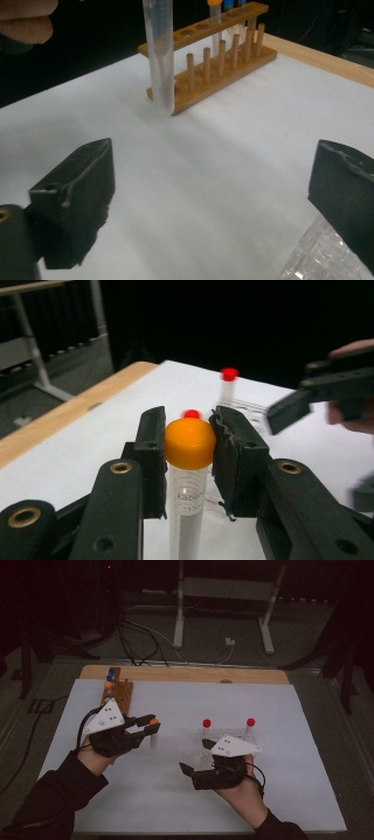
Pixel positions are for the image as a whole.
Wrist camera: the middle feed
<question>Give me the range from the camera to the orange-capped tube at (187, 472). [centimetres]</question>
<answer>9.8cm, roughly.</answer>
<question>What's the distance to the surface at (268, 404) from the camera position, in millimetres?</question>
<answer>Depth: 524mm.</answer>
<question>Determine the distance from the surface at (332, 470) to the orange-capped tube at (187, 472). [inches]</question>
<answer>Close to 14.1in.</answer>
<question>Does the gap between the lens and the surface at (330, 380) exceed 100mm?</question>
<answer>Yes</answer>
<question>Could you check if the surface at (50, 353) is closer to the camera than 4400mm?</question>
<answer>Yes</answer>
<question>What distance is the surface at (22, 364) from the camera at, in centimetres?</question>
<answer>I'd estimate 196.8cm.</answer>
